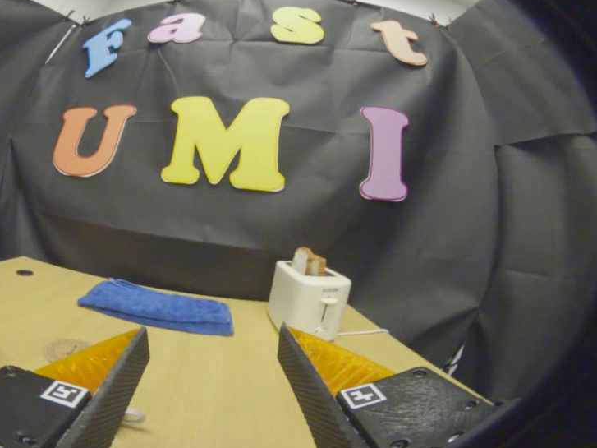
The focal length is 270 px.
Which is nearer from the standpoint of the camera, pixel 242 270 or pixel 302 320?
pixel 302 320

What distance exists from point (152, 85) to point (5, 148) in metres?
0.67

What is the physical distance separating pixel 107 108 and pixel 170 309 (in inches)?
30.13

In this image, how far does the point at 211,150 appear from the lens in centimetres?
67.2

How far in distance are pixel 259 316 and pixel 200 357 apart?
0.24 meters

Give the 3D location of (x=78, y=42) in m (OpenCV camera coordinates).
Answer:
(-0.922, -0.995, 0.605)

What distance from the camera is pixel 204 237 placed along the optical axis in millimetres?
659

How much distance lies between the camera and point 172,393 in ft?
0.86

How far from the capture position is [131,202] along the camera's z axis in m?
0.62

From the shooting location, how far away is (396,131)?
2.160ft

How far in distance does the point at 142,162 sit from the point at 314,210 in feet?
1.68

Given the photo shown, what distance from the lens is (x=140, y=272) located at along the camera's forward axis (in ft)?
2.10

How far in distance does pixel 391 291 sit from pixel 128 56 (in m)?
1.28

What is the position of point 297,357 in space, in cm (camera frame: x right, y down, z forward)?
(0.4, 7.5, 11.8)

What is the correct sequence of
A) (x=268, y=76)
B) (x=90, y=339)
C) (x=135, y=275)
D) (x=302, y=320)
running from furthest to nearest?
1. (x=268, y=76)
2. (x=135, y=275)
3. (x=302, y=320)
4. (x=90, y=339)

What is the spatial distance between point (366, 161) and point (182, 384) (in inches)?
26.75

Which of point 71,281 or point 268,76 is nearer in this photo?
point 71,281

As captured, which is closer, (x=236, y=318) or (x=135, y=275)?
(x=236, y=318)

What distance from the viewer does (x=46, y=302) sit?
356mm

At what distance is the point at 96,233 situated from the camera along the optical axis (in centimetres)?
60.1

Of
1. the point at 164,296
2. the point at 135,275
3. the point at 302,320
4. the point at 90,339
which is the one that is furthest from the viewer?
the point at 135,275

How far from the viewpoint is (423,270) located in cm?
69.2

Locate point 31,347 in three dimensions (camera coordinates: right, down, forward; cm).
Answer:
(-38.9, 24.0, 20.5)
